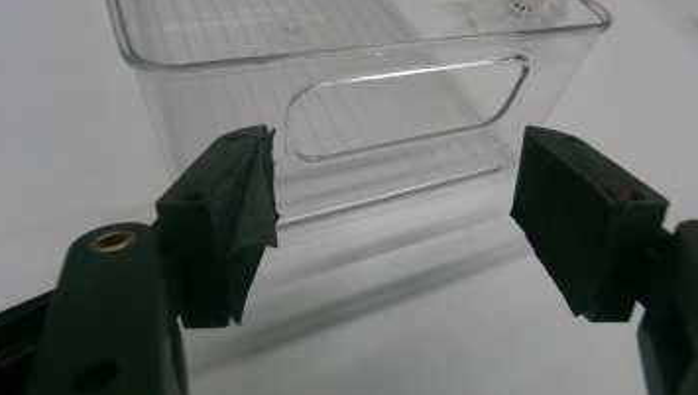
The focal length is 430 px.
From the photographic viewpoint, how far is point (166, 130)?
11.3cm

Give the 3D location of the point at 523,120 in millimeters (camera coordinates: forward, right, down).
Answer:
(172, 73, -32)

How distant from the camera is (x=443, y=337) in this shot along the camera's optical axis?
15.2cm

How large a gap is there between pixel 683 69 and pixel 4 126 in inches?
15.89

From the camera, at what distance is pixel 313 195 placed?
180 mm

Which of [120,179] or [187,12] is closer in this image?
[120,179]

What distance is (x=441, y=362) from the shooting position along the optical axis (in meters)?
0.146

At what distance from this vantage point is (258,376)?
0.137m

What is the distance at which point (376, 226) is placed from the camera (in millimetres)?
176

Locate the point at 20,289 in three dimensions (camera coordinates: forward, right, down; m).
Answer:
(0.143, -0.105, 0.029)

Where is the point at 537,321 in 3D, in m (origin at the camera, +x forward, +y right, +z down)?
(0.159, 0.072, 0.047)

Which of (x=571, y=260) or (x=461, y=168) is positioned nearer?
(x=571, y=260)

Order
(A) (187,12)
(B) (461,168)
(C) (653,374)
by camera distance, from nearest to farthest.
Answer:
(C) (653,374) → (B) (461,168) → (A) (187,12)

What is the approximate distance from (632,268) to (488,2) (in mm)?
273

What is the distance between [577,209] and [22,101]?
0.726 feet

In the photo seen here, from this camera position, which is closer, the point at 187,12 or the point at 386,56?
the point at 386,56

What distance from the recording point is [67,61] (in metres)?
0.210

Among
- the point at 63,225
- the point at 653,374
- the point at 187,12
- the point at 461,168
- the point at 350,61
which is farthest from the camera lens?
the point at 187,12

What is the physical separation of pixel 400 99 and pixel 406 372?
0.137m

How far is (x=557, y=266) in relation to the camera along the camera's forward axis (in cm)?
9.3

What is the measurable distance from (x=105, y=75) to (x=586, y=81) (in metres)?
0.275

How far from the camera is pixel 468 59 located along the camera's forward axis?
132 millimetres

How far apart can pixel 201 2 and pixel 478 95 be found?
0.561ft
